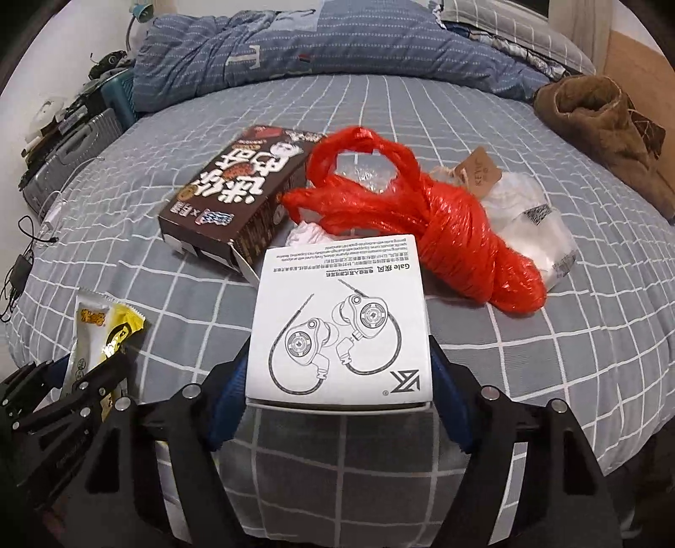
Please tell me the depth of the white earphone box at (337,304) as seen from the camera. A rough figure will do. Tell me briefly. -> Close to 10 cm.
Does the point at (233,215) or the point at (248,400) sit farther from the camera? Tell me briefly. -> The more distant is the point at (233,215).
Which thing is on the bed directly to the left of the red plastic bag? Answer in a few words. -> A brown carton
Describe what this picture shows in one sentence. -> A black gripper holds a white box with earphones drawn on it above a bed with a grey checked cover, where a brown carton, a red plastic bag and other packages lie.
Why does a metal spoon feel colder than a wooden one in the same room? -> Metal conducts heat away from your hand faster than wood does.
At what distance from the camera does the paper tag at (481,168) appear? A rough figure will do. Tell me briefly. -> 18 cm.
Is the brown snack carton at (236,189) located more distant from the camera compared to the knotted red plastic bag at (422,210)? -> yes
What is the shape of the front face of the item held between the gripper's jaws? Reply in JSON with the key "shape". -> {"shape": "rectangular"}
